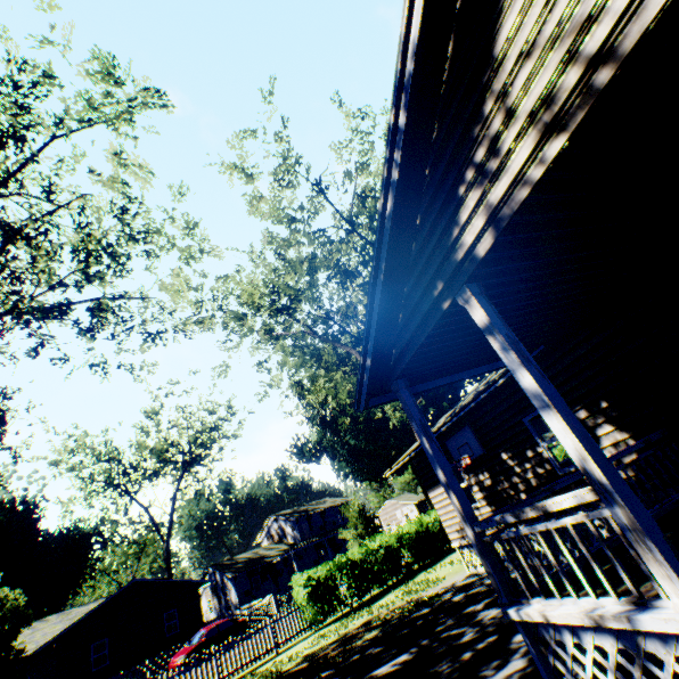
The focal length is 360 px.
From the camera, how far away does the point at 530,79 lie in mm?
3221

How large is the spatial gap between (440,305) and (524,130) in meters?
2.20

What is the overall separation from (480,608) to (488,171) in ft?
34.5

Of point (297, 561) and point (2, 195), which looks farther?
point (297, 561)

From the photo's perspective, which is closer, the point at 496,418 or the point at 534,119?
the point at 534,119

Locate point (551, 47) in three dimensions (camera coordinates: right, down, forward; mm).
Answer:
(1766, -2430, 3005)

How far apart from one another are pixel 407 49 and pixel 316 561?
181ft

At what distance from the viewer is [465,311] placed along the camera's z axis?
5.13 metres

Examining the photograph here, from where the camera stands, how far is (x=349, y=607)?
61.9ft

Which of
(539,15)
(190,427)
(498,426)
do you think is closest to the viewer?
(539,15)

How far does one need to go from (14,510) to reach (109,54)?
48.4 metres

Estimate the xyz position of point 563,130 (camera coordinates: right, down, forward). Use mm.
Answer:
(1886, -1763, 3064)

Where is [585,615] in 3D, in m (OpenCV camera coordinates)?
(2.45, 2.75, 3.75)

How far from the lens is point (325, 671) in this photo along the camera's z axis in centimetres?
1008

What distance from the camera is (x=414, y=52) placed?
3.72 m

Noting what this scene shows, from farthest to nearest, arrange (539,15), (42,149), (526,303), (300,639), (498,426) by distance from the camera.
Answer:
(300,639) → (42,149) → (498,426) → (526,303) → (539,15)

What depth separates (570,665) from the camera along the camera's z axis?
169 inches

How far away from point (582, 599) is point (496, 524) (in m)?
1.12

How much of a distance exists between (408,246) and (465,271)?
109 centimetres

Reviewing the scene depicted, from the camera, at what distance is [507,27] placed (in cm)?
331

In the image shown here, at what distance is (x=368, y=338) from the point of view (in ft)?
19.3

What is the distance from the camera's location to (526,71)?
323 centimetres

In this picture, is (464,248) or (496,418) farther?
(496,418)
